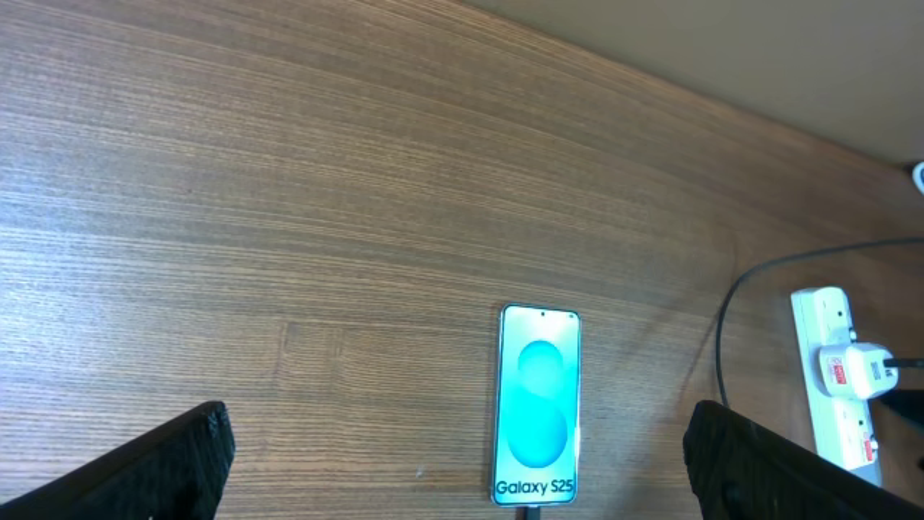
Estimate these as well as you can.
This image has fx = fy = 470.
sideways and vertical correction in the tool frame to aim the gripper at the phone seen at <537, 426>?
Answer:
Go 5.7 cm right and 19.7 cm down.
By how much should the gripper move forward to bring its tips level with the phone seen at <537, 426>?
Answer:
About 19.3 cm along the axis.
